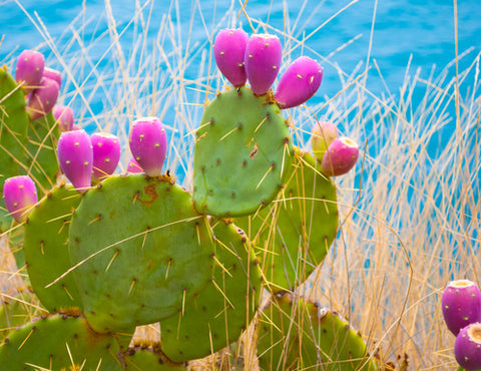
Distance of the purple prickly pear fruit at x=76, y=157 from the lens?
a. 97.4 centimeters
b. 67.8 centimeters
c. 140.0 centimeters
a. 97.4 centimeters

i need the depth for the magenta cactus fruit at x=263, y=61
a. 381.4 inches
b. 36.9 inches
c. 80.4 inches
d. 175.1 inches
b. 36.9 inches

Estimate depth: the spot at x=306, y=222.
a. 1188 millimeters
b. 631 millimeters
a. 1188 millimeters

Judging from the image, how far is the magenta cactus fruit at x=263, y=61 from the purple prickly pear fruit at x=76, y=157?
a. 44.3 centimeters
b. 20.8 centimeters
b. 20.8 centimeters

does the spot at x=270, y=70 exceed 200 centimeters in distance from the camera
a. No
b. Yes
a. No

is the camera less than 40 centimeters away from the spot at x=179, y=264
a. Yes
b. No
b. No

